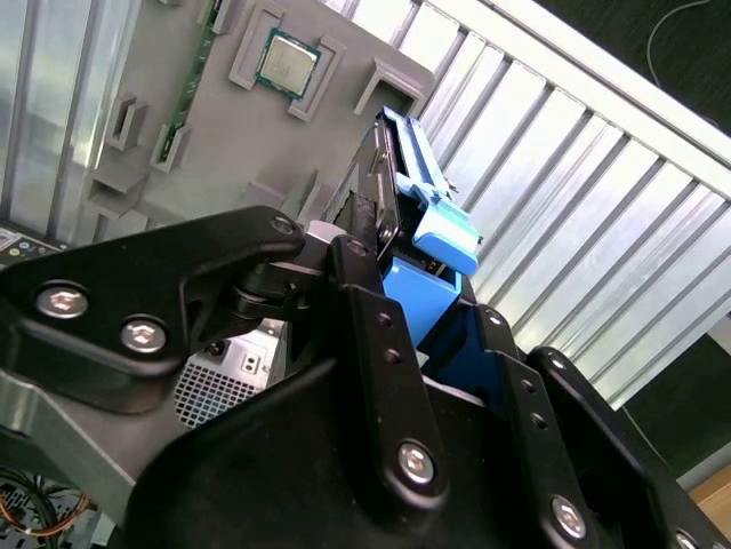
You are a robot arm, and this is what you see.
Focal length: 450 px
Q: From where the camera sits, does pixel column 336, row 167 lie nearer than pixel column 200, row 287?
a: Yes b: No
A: b: No
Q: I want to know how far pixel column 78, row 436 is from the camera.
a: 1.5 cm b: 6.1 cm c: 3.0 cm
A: b: 6.1 cm
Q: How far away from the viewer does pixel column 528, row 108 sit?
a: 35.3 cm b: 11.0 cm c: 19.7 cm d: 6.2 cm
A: a: 35.3 cm
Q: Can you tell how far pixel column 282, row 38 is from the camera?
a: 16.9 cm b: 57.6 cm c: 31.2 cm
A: c: 31.2 cm
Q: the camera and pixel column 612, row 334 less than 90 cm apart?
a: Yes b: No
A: a: Yes
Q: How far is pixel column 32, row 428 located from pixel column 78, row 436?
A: 1.0 cm
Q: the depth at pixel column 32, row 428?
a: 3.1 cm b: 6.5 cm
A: b: 6.5 cm
